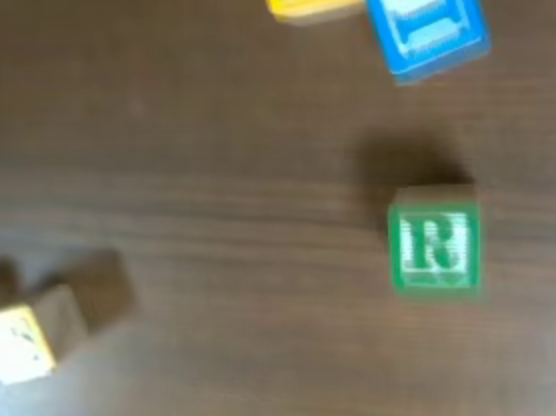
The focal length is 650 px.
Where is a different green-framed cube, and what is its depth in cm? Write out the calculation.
Location: (433, 221)
Opposite edges: (391, 241), (479, 241)
Size in pixels = 479 − 391 = 88 px
True size ≈ 2.9 cm
Depth = focal length × true size / size in pixels = 650 × 2.9 / 88 = 21.4 cm
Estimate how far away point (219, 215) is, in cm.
27.5
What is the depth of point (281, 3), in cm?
21.0
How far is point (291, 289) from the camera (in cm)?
27.8
